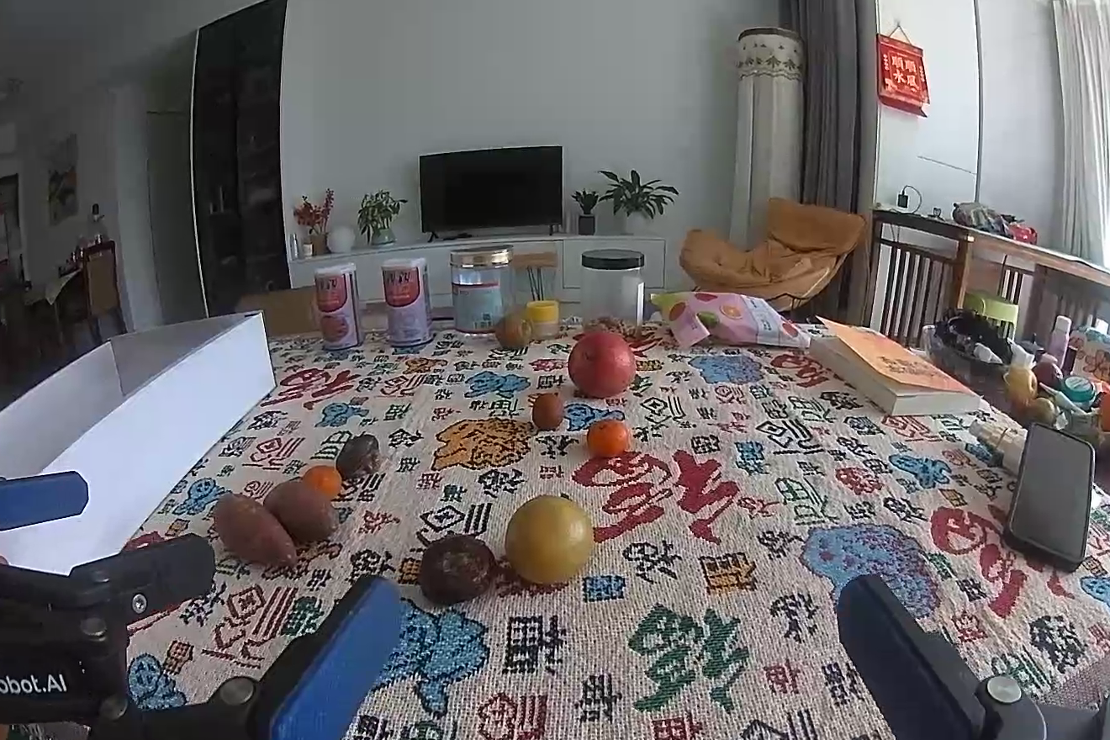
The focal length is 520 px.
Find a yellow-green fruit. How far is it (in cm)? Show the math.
Location: (549, 535)
Endpoints: (520, 575), (576, 504)
Span in the image = sqrt((576 - 520)^2 + (575 - 504)^2) = 90 px
True span: about 5.1 cm
Distance from the camera = focal length * true span / span in the image = 520 * 5.1 / 90 = 29.5 cm
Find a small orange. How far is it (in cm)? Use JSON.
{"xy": [610, 436], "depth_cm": 41.4}
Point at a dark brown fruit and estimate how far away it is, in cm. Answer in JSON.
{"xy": [456, 565], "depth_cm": 27.0}
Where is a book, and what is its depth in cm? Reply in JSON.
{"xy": [904, 383], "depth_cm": 49.3}
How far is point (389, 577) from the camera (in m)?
0.29
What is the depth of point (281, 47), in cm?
208.8
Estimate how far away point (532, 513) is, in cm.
28.3
